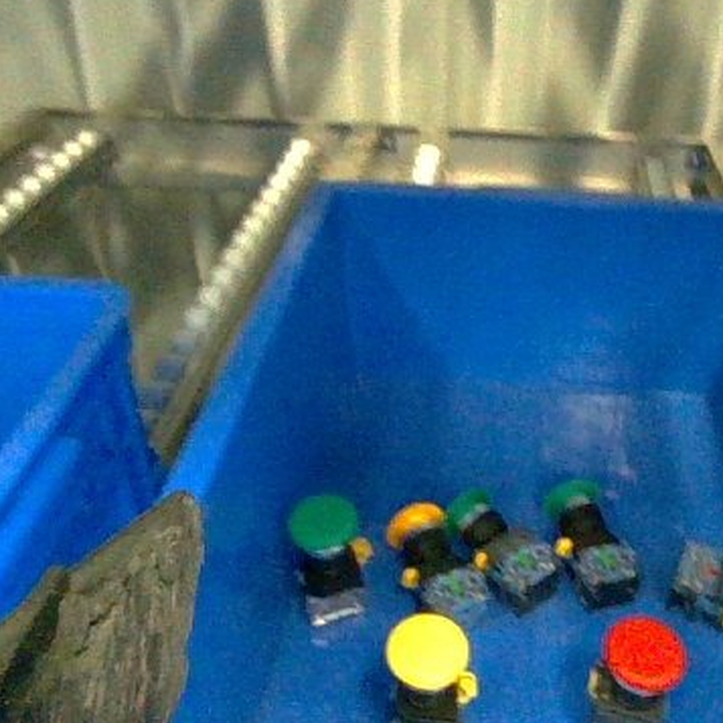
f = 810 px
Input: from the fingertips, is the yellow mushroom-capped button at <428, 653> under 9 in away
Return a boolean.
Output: False
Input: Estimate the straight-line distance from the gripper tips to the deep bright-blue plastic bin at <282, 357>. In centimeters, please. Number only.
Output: 37.9
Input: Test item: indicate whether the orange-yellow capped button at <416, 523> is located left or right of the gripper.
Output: left
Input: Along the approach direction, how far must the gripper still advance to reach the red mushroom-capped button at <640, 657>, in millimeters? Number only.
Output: 194
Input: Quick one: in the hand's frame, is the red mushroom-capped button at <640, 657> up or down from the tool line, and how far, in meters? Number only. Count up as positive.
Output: -0.267
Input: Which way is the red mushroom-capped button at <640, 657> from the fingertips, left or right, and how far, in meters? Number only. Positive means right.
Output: 0.085
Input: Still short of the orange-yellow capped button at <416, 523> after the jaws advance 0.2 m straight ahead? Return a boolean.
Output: True
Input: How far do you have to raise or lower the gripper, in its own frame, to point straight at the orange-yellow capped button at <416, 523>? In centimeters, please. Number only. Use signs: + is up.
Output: -28.8
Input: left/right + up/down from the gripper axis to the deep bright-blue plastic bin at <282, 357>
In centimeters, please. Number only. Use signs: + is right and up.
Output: [-10.7, -16.9]
